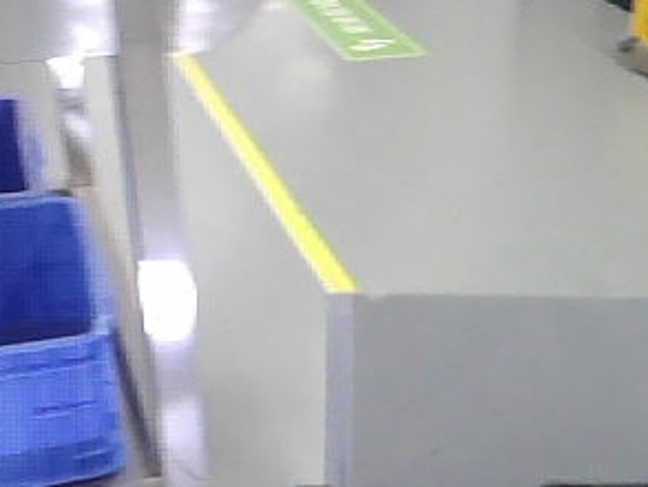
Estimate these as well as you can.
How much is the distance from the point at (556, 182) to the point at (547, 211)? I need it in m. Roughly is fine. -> Somewhere around 0.2 metres.
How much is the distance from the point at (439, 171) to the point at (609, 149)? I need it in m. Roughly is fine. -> Somewhere around 0.5 metres.
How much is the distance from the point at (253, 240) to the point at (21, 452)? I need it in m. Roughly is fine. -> Somewhere around 1.4 metres.
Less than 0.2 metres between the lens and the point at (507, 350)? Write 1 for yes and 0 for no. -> 1
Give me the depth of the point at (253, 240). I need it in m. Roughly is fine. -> 2.4 metres from the camera.
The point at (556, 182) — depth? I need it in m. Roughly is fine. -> Roughly 2.7 metres.
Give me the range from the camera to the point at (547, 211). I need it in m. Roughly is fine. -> That's 2.6 metres.
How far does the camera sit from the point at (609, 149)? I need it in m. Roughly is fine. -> Roughly 2.9 metres.
